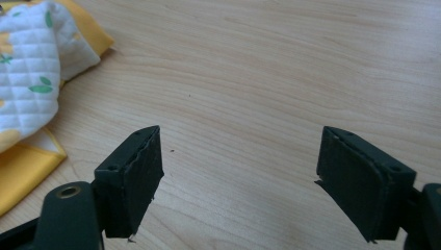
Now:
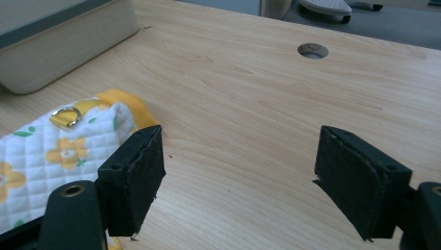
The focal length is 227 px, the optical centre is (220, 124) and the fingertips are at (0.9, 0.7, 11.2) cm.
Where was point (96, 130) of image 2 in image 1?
[23, 25]
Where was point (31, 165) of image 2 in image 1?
out of view
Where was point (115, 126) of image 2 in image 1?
[49, 23]
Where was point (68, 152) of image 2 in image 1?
out of view
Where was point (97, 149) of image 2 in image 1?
[26, 46]
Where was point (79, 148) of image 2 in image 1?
[2, 43]
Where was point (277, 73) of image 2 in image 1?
out of view
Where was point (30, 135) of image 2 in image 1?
out of view
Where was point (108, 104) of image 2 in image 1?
[39, 1]
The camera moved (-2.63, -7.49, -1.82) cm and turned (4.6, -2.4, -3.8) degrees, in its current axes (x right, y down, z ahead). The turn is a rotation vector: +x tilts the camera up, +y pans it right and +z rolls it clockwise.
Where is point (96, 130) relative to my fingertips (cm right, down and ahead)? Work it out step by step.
Same point in image 1: (23, 25)
Lens distortion: small
Corrected for the turn = (23, 25) rotated by (-4.6, 2.4, 3.8) degrees = (51, 37)
Disparity in y = 37 - 130 = -93 px
Pixels from centre = 37 - 124 = -87 px
Depth = (focal length × move down - pixels from centre × move ahead) / disparity = (227 × (-7.49) - (-87) × (-1.82)) / (-93) = (-1700.23 - 158.34) / (-93) = -1858.57 / (-93) = 20.0 cm
Right of the camera = (x - centre x) × depth / focal length = (96 - 220) × 20.0 / 227 = -10.9 cm
Down from the camera = (y - centre y) × depth / focal length = (130 - 124) × 20.0 / 227 = 0.5 cm
From the fingertips = (right, down, depth) - fingertips = (-10.9, 0.5, 20.0) - (0.9, 0.7, 11.2) = (-11.8, -0.2, 8.8) cm
Between the fingers? no
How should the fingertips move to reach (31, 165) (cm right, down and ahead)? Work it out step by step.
Same point in image 1: out of view, so can't triangulate
Depth ≈ 17.4 cm
Right of the camera = (x - centre x) × depth / focal length = (31 - 220) × 17.4 / 227 = -14.5 cm
Down from the camera = (y - centre y) × depth / focal length = (165 - 124) × 17.4 / 227 = 3.1 cm
From the fingertips = (right, down, depth) - fingertips = (-14.5, 3.1, 17.4) - (0.9, 0.7, 11.2) = (-15.4, 2.4, 6.2) cm
Between the fingers? no
